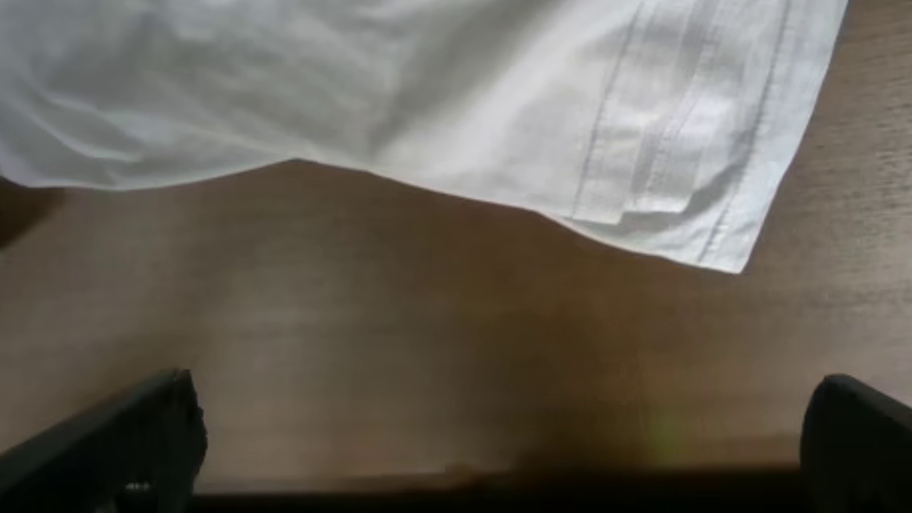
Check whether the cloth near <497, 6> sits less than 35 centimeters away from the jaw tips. yes
